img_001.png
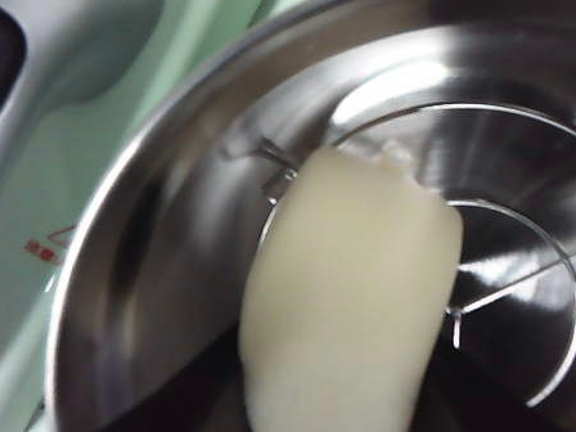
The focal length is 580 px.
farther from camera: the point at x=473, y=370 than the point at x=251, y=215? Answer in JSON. {"estimate": false}
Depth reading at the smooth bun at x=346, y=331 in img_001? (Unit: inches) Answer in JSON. {"estimate_in": 3.6}
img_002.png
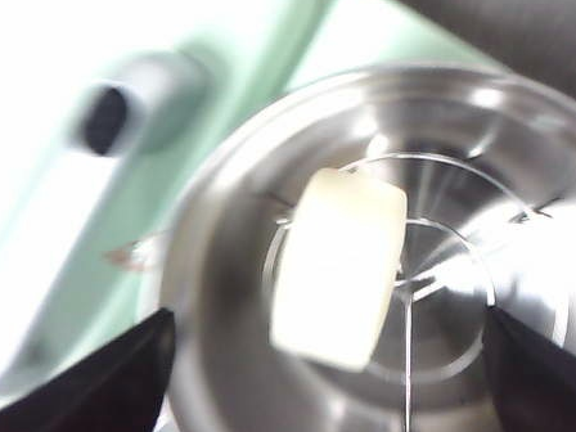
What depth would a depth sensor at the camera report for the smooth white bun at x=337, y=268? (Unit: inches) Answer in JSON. {"estimate_in": 7.0}
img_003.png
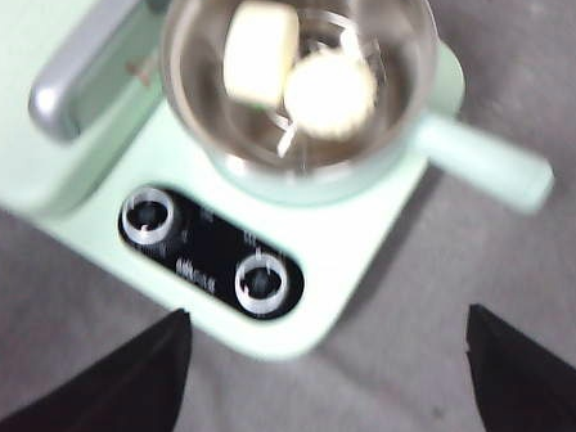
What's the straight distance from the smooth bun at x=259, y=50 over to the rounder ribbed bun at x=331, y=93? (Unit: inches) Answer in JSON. {"estimate_in": 1.9}
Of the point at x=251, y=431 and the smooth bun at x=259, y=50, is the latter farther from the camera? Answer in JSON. {"estimate": false}
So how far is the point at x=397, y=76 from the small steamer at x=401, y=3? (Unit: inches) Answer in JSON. {"estimate_in": 1.5}
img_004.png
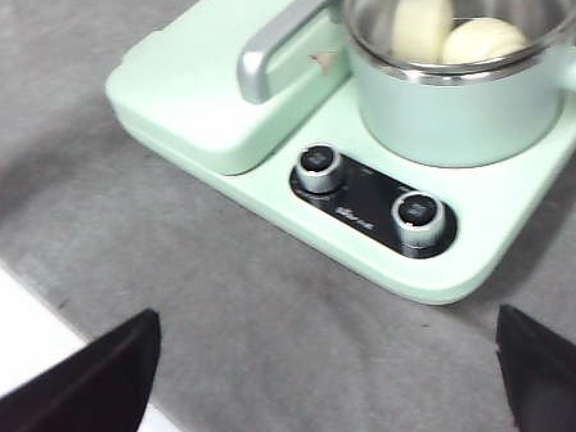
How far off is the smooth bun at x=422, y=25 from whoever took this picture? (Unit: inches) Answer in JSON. {"estimate_in": 15.9}
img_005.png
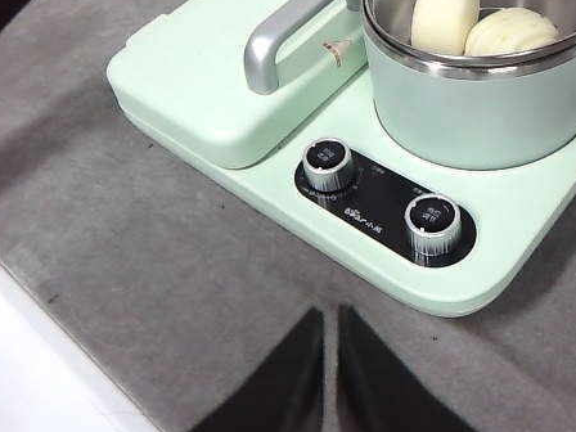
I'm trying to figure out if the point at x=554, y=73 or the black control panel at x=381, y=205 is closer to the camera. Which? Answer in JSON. {"estimate": "point at x=554, y=73"}
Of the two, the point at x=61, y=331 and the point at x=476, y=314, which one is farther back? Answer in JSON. {"estimate": "point at x=61, y=331"}
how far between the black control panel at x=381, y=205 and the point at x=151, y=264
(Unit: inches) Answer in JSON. {"estimate_in": 7.5}
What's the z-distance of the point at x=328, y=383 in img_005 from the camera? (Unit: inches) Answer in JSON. {"estimate_in": 14.6}
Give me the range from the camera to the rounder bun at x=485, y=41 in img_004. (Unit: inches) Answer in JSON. {"estimate_in": 14.9}
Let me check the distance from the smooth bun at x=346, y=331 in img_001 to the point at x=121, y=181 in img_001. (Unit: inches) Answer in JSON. {"estimate_in": 1.7}
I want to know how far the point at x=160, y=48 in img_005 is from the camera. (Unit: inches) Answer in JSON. {"estimate_in": 18.5}
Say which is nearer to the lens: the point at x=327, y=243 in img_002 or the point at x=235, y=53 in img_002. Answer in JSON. {"estimate": "point at x=327, y=243 in img_002"}
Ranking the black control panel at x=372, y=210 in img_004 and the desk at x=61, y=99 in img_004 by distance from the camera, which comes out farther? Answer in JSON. {"estimate": "desk"}
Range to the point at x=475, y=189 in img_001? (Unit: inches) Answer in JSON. {"estimate_in": 5.8}
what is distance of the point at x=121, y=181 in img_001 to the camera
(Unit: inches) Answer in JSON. {"estimate_in": 3.8}
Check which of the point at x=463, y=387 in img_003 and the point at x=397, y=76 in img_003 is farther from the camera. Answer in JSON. {"estimate": "point at x=463, y=387 in img_003"}
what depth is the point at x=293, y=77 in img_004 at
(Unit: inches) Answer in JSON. {"estimate_in": 17.7}
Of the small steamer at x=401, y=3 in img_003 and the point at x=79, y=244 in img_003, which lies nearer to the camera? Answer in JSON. {"estimate": "small steamer at x=401, y=3 in img_003"}
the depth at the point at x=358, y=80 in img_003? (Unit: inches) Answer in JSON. {"estimate_in": 12.9}
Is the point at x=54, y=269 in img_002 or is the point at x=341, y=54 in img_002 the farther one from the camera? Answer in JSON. {"estimate": "point at x=341, y=54 in img_002"}
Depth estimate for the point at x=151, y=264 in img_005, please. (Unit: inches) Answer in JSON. {"estimate_in": 18.0}
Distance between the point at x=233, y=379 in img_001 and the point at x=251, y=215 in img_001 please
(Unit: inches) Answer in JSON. {"estimate_in": 2.4}
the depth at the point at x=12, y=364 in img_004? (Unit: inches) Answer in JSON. {"estimate_in": 18.1}
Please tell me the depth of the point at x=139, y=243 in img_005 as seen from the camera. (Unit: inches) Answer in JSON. {"estimate_in": 18.6}
